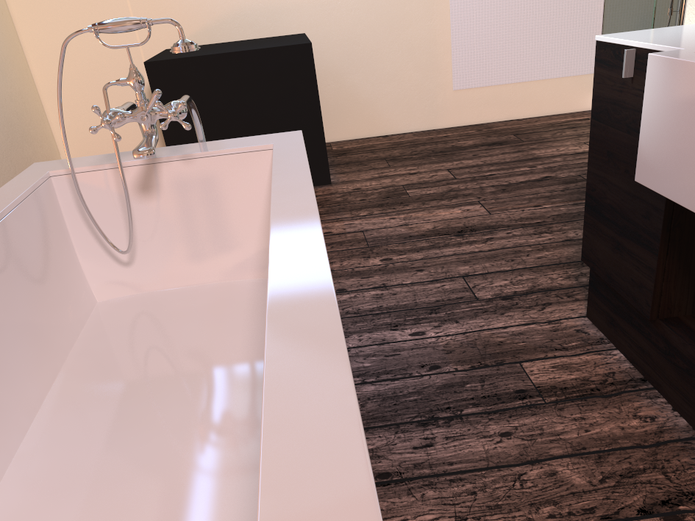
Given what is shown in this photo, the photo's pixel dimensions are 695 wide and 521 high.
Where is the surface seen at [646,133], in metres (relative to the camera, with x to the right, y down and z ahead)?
(0.63, -0.27, 1.39)

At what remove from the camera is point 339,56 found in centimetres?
458

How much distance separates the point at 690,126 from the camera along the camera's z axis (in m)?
1.23

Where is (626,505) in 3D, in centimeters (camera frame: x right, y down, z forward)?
(60, 52, 137)

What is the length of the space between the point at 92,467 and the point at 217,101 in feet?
8.72

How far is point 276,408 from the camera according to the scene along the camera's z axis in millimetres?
673

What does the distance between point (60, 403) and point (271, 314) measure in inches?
30.8

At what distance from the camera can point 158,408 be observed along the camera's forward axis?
135cm

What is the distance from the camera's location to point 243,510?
41.7 inches

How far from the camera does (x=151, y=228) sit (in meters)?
1.88

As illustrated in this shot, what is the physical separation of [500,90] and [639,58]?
3373 mm

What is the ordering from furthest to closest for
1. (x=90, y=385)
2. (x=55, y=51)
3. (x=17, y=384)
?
1. (x=55, y=51)
2. (x=90, y=385)
3. (x=17, y=384)

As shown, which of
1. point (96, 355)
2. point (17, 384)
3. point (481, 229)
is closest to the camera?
point (17, 384)

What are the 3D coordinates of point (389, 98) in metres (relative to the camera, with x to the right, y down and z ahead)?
(0.30, -1.16, 4.73)

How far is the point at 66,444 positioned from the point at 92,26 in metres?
0.95

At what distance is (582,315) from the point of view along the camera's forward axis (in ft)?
6.90

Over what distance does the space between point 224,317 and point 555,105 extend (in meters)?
3.90

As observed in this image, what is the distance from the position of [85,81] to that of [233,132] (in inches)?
60.1

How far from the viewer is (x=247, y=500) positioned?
108 cm

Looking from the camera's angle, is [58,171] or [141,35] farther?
[141,35]

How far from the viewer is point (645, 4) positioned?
410cm

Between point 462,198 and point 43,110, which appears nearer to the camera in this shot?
point 462,198

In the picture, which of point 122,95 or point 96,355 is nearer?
point 96,355
